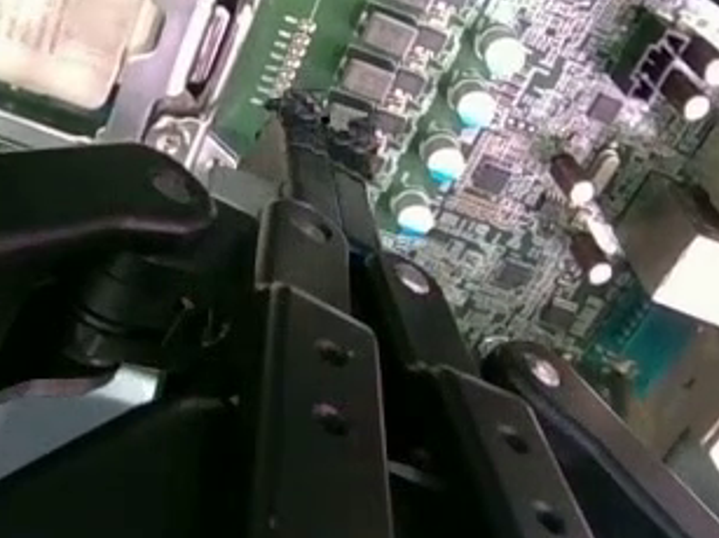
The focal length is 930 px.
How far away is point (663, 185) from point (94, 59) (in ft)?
0.409

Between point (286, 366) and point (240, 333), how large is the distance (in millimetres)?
15

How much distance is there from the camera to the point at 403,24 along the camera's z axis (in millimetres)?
185

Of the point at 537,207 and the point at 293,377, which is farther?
the point at 537,207

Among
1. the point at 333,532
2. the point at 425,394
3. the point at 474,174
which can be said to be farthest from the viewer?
the point at 474,174

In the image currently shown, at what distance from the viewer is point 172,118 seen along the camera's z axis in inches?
7.64

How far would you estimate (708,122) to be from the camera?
0.687 ft

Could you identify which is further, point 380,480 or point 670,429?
point 670,429

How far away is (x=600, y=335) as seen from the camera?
238mm

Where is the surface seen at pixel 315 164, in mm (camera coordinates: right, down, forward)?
(-7, -16, 143)

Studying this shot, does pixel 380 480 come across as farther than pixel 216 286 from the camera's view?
No

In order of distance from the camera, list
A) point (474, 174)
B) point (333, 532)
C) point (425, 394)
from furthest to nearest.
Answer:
point (474, 174)
point (425, 394)
point (333, 532)

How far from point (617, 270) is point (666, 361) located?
0.95 inches

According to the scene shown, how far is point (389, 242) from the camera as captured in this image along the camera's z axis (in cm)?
22.1

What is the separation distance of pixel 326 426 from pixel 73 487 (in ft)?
0.076

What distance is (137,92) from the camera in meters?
0.189

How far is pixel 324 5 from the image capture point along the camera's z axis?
0.621ft

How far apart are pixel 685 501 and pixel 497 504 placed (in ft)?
0.112

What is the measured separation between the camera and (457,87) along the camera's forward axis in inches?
7.86

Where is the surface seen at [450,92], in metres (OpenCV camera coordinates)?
(0.019, -0.038, 0.201)

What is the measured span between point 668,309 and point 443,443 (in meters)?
0.142

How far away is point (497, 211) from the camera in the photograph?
0.219 m

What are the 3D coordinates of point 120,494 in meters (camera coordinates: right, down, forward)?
(-0.019, 0.018, 0.073)
